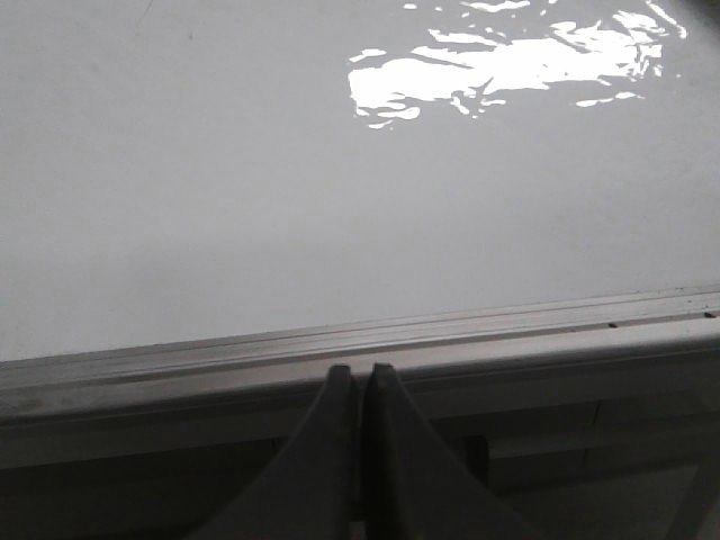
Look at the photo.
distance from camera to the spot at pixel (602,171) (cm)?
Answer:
19.8 cm
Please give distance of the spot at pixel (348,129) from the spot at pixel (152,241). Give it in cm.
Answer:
7.9 cm
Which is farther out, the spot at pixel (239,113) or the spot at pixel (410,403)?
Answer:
the spot at pixel (239,113)
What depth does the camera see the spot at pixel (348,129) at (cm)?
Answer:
20.1 cm
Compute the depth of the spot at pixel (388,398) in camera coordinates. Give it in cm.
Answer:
9.6 cm
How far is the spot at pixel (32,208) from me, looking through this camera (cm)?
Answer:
19.5 cm
